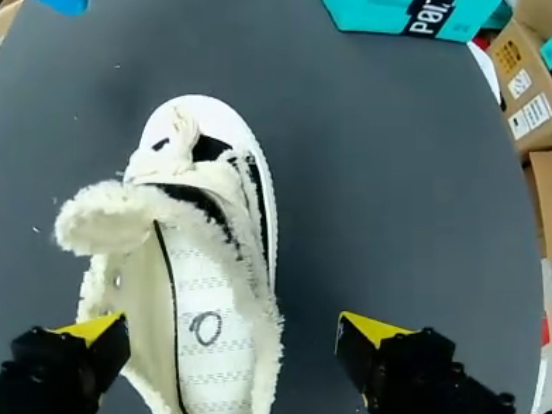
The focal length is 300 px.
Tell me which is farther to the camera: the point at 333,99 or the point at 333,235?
the point at 333,99

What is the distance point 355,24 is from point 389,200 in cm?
19.8

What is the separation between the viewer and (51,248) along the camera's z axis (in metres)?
0.201

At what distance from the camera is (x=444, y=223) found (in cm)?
24.7

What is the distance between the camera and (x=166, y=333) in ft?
0.587

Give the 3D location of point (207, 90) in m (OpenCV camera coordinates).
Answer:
(-0.060, -0.107, 0.252)

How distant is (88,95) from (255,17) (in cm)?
20.1

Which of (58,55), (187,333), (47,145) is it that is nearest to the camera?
(187,333)

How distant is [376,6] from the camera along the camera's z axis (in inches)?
9.82

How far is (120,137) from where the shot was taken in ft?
0.762

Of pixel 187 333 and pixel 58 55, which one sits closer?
pixel 187 333

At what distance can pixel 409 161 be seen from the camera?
0.841 feet

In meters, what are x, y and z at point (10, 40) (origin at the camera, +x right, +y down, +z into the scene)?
(-0.386, -0.258, 0.253)

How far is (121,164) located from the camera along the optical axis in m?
0.226

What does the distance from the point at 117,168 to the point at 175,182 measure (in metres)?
0.120

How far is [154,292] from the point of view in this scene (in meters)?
0.177

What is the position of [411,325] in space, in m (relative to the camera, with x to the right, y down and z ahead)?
(0.120, 0.100, 0.222)

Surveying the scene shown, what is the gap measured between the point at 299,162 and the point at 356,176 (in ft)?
0.168

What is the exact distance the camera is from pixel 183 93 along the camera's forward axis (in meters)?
0.249

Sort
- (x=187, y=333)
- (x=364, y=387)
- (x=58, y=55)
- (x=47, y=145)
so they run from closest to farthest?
(x=364, y=387)
(x=187, y=333)
(x=47, y=145)
(x=58, y=55)

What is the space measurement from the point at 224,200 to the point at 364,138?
16.4cm

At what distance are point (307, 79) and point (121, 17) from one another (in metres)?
0.240

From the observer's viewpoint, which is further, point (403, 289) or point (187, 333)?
point (403, 289)
